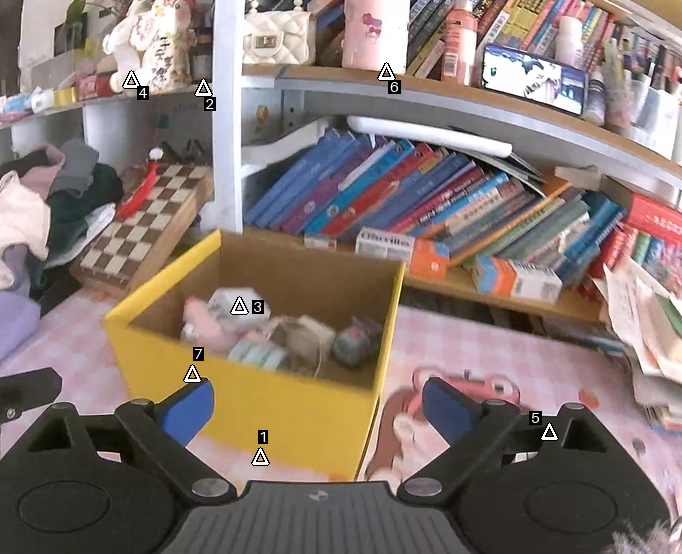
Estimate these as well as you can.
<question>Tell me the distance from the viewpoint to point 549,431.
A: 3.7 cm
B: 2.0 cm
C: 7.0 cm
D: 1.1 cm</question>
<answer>C</answer>
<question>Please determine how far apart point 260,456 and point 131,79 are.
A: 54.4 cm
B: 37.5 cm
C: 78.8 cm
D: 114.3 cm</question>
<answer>A</answer>
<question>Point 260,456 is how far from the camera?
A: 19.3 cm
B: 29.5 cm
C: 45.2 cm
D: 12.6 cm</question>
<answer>B</answer>
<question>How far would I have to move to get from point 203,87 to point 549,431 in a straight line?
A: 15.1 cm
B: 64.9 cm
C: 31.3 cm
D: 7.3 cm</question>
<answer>B</answer>
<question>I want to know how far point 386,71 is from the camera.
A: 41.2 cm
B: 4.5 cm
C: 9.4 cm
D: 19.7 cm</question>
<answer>A</answer>
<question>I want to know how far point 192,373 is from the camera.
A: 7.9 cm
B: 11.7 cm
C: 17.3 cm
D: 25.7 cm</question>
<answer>D</answer>
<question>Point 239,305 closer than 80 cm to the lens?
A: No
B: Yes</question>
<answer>B</answer>
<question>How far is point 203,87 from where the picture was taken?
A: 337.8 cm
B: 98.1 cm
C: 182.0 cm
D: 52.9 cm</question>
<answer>D</answer>
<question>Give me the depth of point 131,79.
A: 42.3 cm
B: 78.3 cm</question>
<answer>A</answer>
